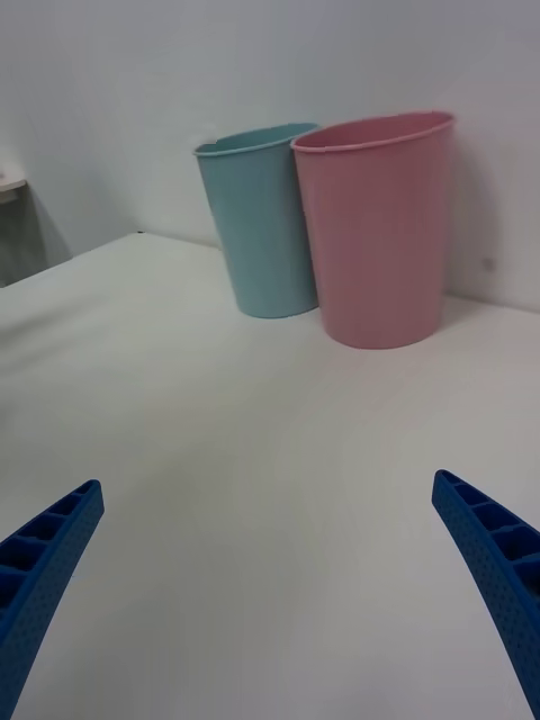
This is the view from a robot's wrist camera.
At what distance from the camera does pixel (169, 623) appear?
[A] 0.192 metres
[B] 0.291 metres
B
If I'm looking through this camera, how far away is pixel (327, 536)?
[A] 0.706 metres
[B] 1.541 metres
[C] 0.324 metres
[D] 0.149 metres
C
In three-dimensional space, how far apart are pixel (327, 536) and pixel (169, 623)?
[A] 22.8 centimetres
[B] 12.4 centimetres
B
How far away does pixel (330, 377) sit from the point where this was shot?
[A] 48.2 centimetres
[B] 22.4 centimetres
A
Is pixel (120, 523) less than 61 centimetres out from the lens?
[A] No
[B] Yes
B
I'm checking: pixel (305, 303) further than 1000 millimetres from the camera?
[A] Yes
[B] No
B
